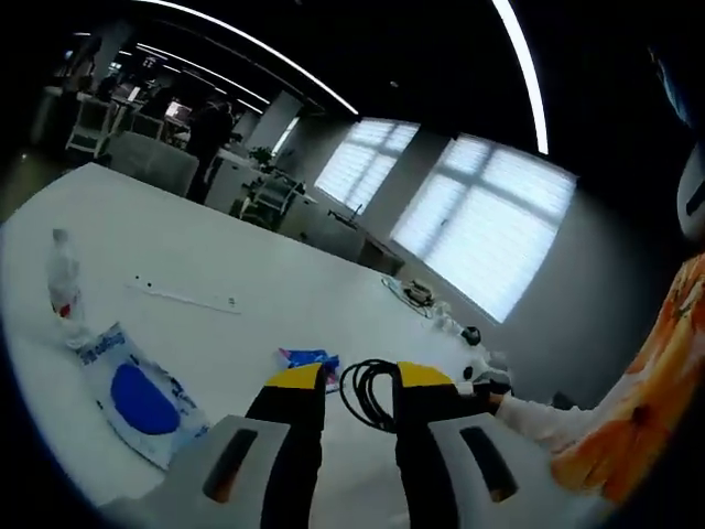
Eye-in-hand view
greater camera distance (point (179, 347), point (537, 369)):
Point (537, 369).
the thin white strip at (181, 295) camera range:
0.4 metres.
the white table at (219, 254) camera range:
0.6 metres.
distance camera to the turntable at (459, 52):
No turntable visible.
